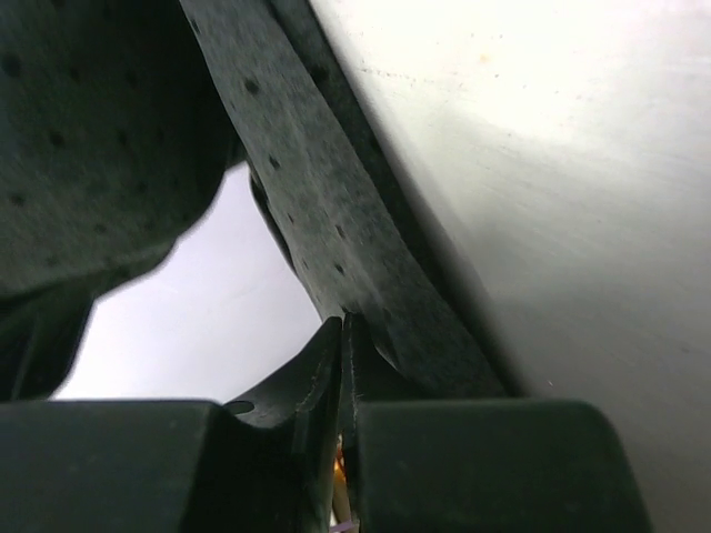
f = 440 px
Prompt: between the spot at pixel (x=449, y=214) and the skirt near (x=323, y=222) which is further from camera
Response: The skirt near (x=323, y=222).

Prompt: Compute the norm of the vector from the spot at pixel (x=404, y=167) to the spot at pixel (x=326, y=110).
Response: Roughly 0.026 metres.

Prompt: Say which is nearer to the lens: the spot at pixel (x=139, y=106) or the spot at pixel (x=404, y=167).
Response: The spot at pixel (x=404, y=167).

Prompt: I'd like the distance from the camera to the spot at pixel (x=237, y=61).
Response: Roughly 0.134 metres.

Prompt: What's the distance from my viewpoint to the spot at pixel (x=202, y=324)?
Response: Roughly 0.767 metres.

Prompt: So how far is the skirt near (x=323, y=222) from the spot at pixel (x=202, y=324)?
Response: Roughly 0.692 metres.

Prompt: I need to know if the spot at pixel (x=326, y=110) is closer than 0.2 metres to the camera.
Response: Yes.

